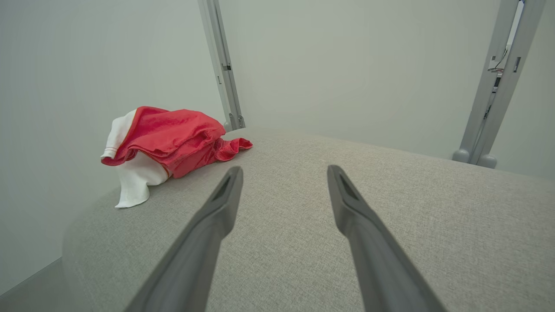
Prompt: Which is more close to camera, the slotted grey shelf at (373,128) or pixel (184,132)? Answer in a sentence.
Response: I can't tell, because I don't see any slotted grey shelf.

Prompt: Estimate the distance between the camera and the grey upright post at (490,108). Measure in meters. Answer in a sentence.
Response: I'd estimate 0.544 metres.

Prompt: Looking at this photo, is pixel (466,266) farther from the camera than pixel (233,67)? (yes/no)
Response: no

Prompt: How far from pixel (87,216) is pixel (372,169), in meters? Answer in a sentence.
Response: It comes to 0.505 metres.

